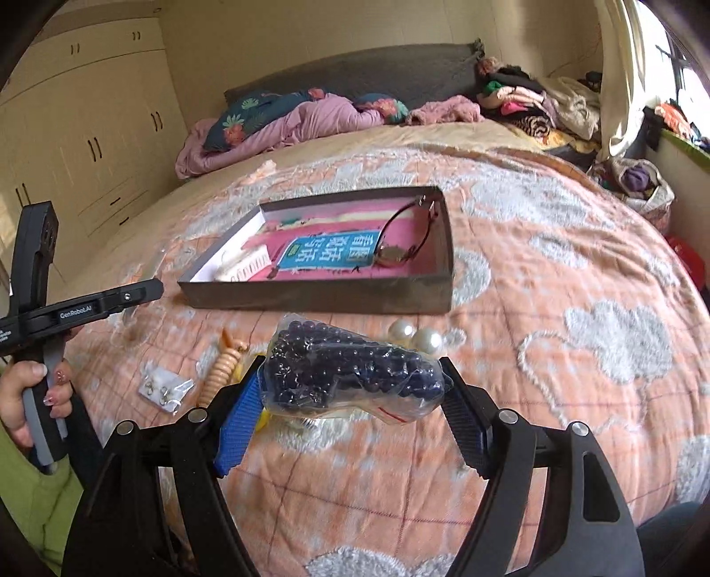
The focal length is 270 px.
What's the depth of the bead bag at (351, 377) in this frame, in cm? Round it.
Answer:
roughly 10 cm
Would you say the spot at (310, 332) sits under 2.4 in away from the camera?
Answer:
no
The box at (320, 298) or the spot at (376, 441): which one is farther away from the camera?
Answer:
the box at (320, 298)
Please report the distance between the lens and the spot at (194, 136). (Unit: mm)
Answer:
roughly 1407 mm
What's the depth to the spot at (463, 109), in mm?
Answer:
roughly 1104 mm
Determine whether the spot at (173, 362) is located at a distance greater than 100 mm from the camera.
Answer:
yes
